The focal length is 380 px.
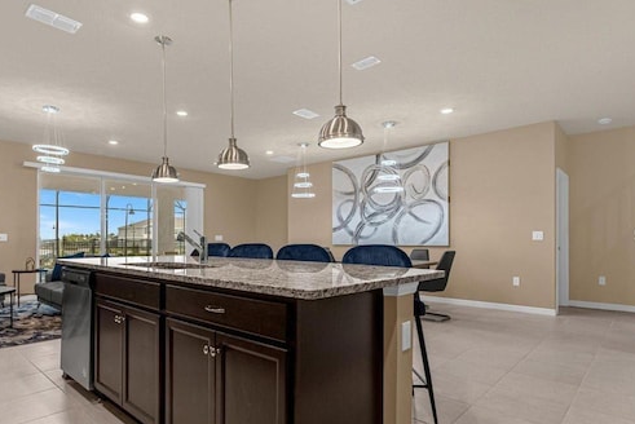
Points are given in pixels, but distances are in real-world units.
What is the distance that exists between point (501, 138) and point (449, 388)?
4516 mm

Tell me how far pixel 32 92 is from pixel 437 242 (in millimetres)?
6087

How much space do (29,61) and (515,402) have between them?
15.9 ft

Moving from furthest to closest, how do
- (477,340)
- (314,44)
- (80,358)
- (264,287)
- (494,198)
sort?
(494,198), (477,340), (314,44), (80,358), (264,287)

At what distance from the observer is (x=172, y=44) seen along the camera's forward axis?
3.26 meters

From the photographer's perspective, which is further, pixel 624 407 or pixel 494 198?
pixel 494 198

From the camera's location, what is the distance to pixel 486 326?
15.6 ft

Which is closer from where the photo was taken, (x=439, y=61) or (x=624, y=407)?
(x=624, y=407)

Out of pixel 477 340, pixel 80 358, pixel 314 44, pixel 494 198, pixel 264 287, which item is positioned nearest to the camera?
pixel 264 287

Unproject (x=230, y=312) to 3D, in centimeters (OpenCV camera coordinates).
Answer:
(-34, 39, 145)

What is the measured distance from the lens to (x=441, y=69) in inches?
156

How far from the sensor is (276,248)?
32.8ft

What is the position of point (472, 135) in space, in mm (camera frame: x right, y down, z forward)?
(2411, -1191, 6373)

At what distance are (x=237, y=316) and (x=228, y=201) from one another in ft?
28.6

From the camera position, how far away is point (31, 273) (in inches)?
232

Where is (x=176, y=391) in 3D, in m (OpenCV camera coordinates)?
(-0.66, 0.84, 1.68)

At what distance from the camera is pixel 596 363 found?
340cm

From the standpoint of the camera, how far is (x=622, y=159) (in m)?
6.11

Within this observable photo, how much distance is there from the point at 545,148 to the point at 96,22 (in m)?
5.67

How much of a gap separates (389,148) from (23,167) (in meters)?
6.43

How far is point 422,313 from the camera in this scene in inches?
86.7

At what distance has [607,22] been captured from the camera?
10.6 feet

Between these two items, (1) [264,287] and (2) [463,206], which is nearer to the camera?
(1) [264,287]
